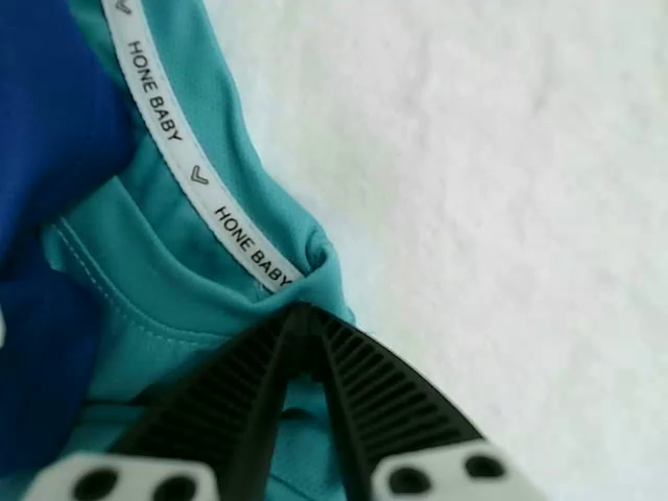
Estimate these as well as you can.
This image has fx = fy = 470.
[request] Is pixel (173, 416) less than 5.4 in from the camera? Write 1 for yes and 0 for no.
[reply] 1
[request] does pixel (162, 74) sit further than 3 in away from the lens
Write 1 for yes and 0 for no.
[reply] 1
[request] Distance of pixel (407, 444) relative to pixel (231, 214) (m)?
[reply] 0.074 m
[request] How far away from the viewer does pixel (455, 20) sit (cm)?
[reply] 12.0 cm
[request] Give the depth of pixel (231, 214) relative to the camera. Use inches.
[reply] 5.0 in
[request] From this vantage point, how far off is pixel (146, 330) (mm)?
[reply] 125 mm
